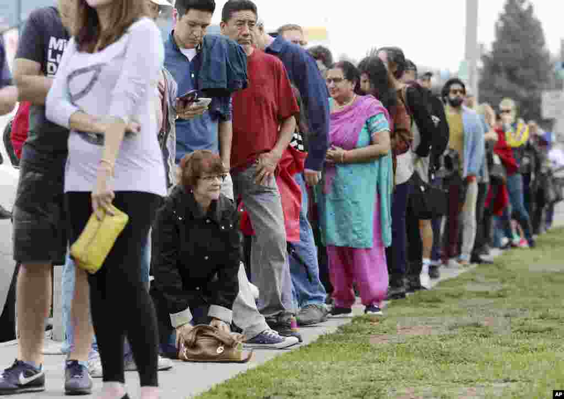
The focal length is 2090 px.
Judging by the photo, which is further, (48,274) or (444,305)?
(444,305)

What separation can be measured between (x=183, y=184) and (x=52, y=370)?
3.91 ft

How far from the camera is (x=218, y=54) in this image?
1133 cm

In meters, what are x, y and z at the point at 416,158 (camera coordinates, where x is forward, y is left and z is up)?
(18.00, -1.16, 0.36)

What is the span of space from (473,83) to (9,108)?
28604 millimetres

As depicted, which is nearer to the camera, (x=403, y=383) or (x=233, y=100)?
(x=403, y=383)

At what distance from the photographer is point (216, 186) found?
34.7 feet

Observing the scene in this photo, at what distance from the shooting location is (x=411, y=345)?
1148 cm

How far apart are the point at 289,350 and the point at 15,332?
1.88 m

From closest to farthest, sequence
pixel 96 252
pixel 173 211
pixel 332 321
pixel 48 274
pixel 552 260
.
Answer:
pixel 96 252
pixel 48 274
pixel 173 211
pixel 332 321
pixel 552 260

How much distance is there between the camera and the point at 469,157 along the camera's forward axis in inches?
889

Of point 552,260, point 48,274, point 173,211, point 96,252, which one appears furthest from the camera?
point 552,260

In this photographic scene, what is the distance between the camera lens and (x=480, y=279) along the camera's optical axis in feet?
66.1

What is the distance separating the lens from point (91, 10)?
8.11m

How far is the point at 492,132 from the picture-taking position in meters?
26.2

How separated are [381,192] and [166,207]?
4373 mm

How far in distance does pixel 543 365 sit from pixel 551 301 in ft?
20.2

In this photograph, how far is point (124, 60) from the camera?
7.92 m

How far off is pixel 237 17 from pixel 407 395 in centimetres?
389

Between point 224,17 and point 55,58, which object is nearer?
point 55,58

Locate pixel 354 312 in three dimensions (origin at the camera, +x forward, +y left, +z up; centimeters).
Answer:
(1535, -53, -83)

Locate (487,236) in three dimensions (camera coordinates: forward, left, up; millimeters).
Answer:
(26345, -2588, -465)

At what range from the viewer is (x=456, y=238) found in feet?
76.3
